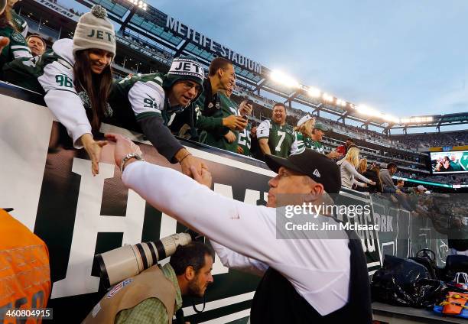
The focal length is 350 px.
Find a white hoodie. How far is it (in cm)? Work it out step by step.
Position in the image: (65, 92)
Edges: (54, 43), (76, 147)
Size in pixels = sqrt((76 - 54)^2 + (147 - 43)^2) = 106 px
Physical size: about 54.7 cm
Depth = focal length * physical size / size in pixels = 350 * 54.7 / 106 = 180.6 cm
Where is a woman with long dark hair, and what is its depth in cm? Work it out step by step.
Position in the image: (82, 80)
Edges: (92, 173), (94, 5)
Size in pixels = sqrt((94 - 92)^2 + (173 - 5)^2) = 168 px
Physical size: about 92.3 cm
Depth = focal length * physical size / size in pixels = 350 * 92.3 / 168 = 192.3 cm
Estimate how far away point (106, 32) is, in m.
1.96
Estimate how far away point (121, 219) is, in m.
2.01
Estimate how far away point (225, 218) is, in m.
1.20
